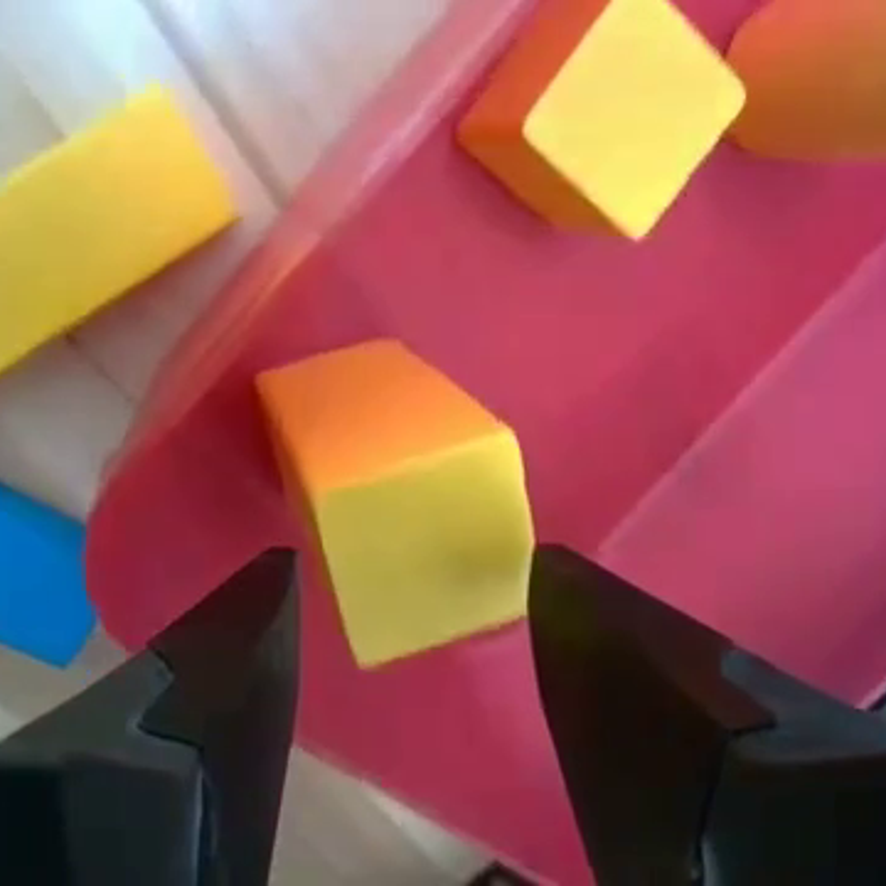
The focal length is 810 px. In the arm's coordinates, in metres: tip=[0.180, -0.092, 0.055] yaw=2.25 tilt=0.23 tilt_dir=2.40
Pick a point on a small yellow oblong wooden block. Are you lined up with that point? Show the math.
Small yellow oblong wooden block: at (402, 458)
Where the gripper would land: (404, 575)
Offset right in the image ~ 0.000 m
Offset up in the image ~ 0.017 m
Image right, in the arm's axes = (cos(yaw), sin(yaw)) = (cos(2.25), sin(2.25)) = (-0.628, 0.778)
Image up, in the arm's axes = (-sin(yaw), cos(yaw)) = (-0.778, -0.628)
Move = offset right * image right + offset up * image up = 0.000 * (-0.628, 0.778) + 0.017 * (-0.778, -0.628) = (-0.013, -0.011) m
Goal = tip + move = (0.180, -0.092) + (-0.013, -0.011) = (0.167, -0.103) m
Length of the move = sqrt((-0.013)**2 + (-0.011)**2) = 0.017 m
Lined up (within 0.02 m)? 0.017 < 0.02, so yes
